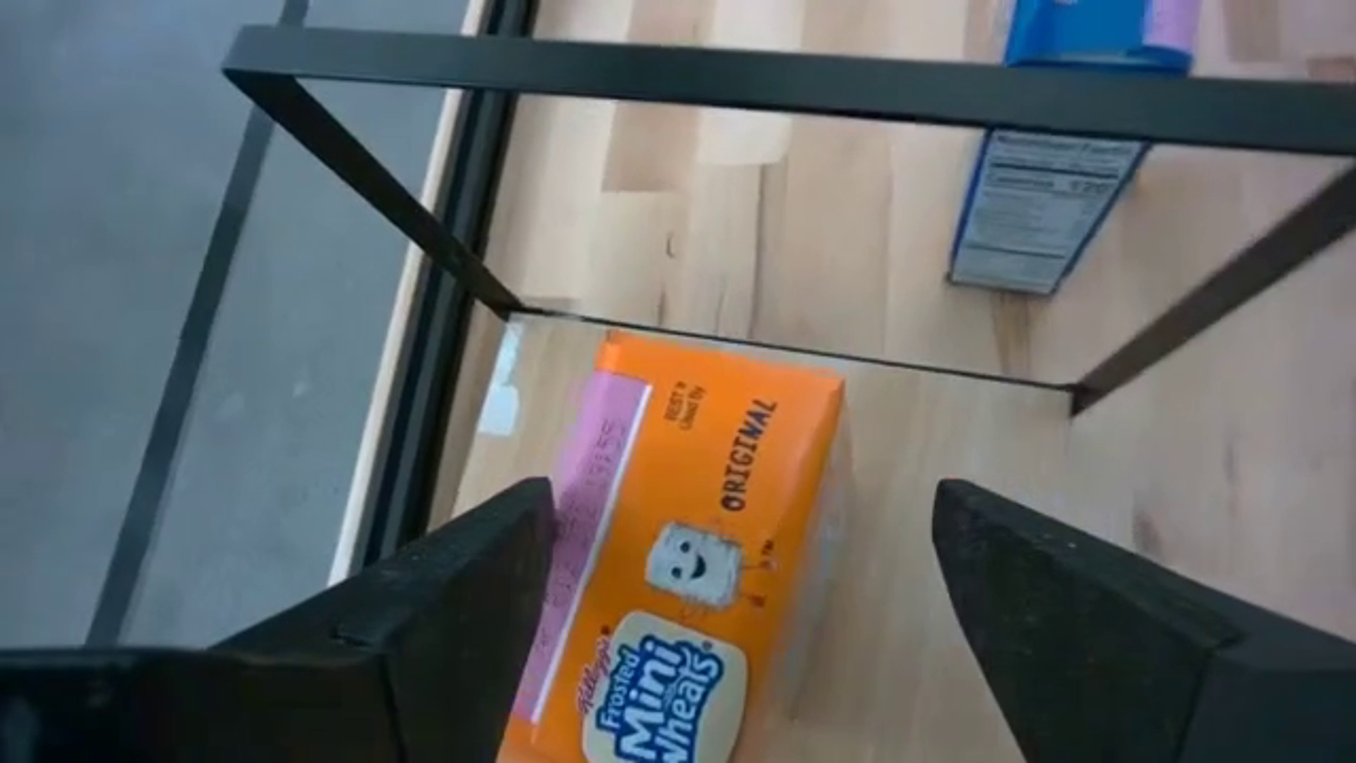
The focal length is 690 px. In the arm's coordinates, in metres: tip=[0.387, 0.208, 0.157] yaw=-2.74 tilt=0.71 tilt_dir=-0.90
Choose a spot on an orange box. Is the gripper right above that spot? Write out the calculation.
Orange box: pixel (700, 573)
Where the gripper would land: (757, 517)
Offset right in the image ≈ -0.010 m
Offset up in the image ≈ -0.009 m
Image right, in the arm's axes = (cos(yaw), sin(yaw)) = (cos(-2.74), sin(-2.74)) = (-0.920, -0.391)
Image up, in the arm's axes = (-sin(yaw), cos(yaw)) = (0.391, -0.920)
Move = offset right · image right + offset up · image up = -0.010 · (-0.920, -0.391) + (-0.009) · (0.391, -0.920) = (0.006, 0.012) m
Goal = tip + move = (0.387, 0.208) + (0.006, 0.012) = (0.393, 0.220) m
Length of the move = √(0.006² + 0.012²) = 0.013 m
Lined up (within 0.02 m)? 0.013 < 0.02, so yes
